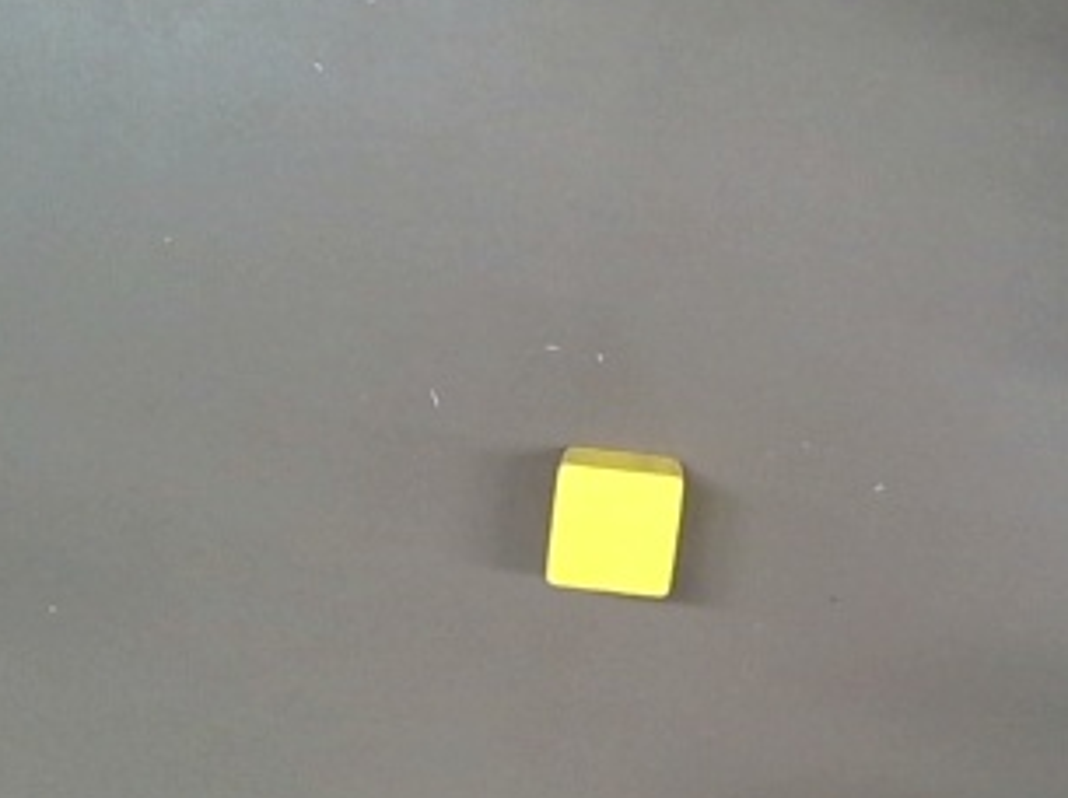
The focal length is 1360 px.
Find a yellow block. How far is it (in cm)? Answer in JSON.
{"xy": [621, 505], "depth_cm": 53.3}
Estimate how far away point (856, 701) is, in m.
0.597
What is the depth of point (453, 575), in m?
0.587
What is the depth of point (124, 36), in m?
0.549
